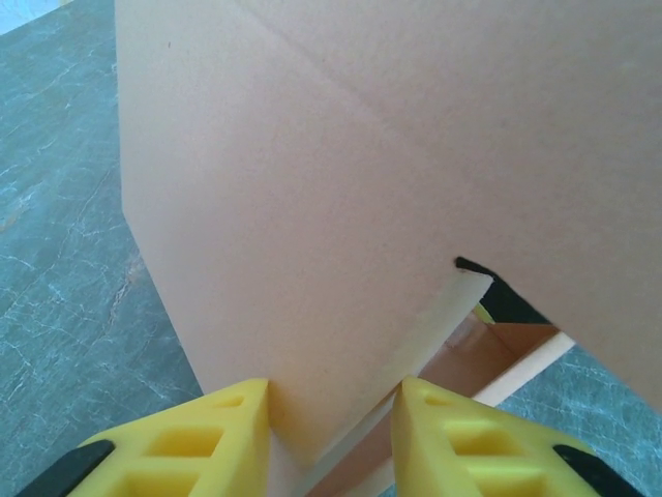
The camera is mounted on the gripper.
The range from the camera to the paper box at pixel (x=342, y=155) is 7 cm.
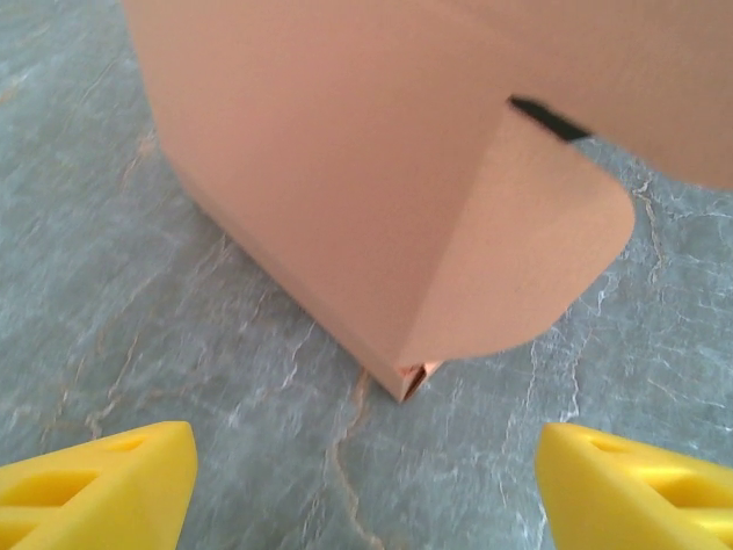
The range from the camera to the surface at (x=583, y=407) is 19 cm.
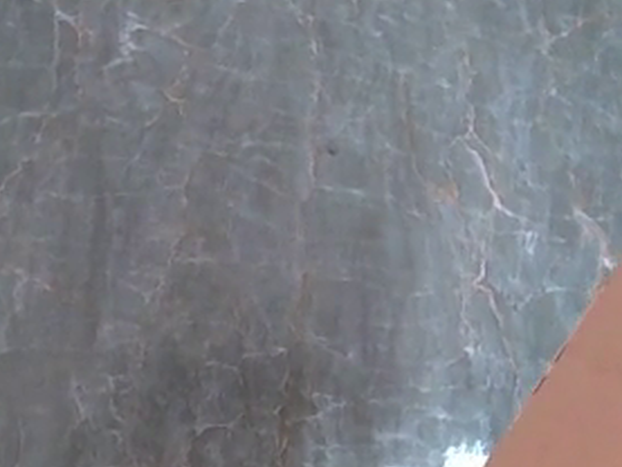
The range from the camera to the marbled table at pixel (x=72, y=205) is 34 cm.
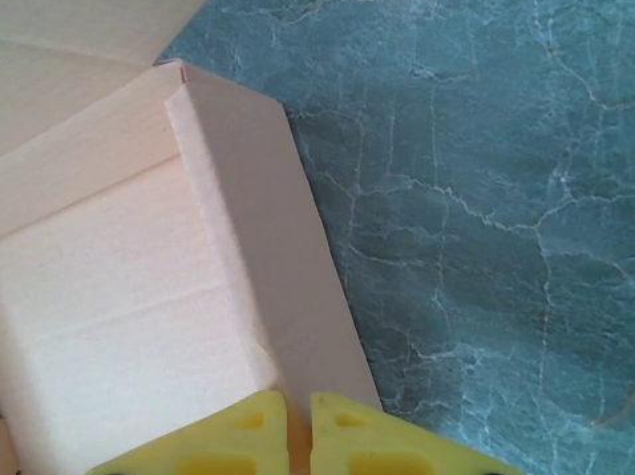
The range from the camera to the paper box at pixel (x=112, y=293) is 15 cm.
